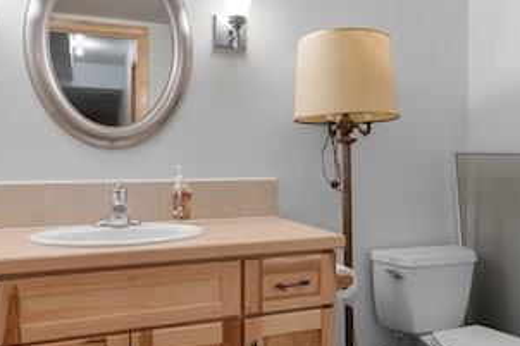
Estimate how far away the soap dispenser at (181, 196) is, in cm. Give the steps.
Edges: (181, 166), (181, 220)
Real span ≈ 21.6 cm
Span in the image = 220 - 166 = 54 px
Focal length ≈ 510 px
Distance from the camera = focal length × real span / span in the image = 510 × 21.6 / 54 = 204.0 cm
